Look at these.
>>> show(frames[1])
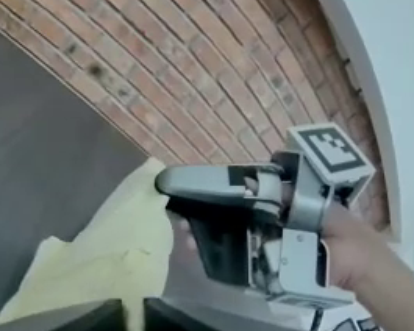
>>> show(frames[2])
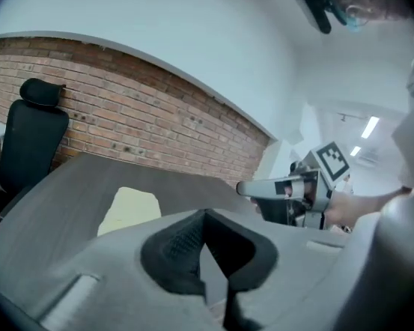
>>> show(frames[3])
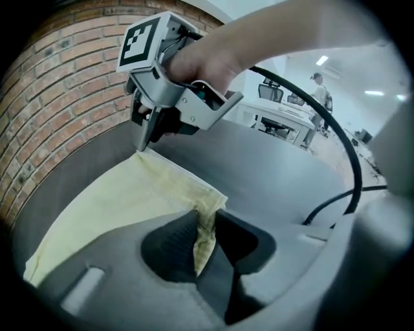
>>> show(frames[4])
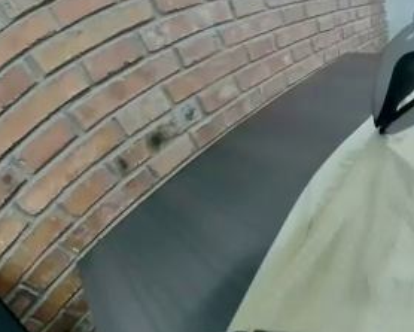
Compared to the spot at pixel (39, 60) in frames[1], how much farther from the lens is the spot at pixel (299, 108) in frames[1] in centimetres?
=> approx. 27.7 cm
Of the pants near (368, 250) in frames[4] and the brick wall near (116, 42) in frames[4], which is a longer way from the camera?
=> the brick wall
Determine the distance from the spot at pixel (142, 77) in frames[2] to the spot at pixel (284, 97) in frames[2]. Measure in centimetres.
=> approx. 157.9 cm
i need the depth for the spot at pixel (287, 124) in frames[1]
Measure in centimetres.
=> approx. 80.1 cm
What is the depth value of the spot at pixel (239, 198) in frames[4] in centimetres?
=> approx. 36.9 cm
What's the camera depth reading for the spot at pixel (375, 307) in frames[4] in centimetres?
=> approx. 14.2 cm
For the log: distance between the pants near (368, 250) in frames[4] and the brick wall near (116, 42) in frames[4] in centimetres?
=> approx. 52.1 cm
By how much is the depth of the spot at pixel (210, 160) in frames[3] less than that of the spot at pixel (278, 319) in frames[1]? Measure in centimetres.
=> 102.7 cm
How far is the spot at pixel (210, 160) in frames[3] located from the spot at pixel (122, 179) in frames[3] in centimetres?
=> approx. 15.5 cm
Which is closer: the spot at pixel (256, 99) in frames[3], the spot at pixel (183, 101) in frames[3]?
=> the spot at pixel (183, 101) in frames[3]
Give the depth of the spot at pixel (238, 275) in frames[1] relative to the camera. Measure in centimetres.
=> approx. 20.2 cm
